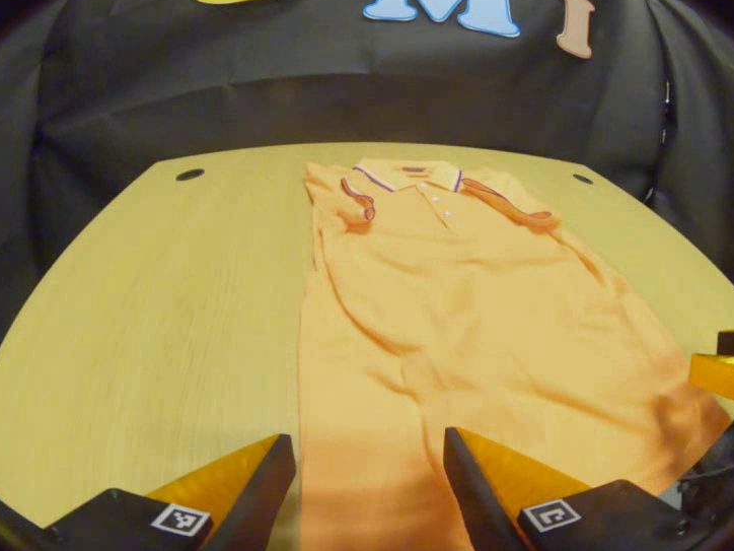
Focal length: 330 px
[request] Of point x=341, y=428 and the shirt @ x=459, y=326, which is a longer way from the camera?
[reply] shirt @ x=459, y=326
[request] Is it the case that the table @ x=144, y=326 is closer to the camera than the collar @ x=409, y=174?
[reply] yes
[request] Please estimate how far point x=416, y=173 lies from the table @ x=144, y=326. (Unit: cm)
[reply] 46.8
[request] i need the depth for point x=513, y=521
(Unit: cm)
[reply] 5.9
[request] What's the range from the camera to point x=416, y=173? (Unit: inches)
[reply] 20.4
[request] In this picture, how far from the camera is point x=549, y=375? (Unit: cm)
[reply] 21.3
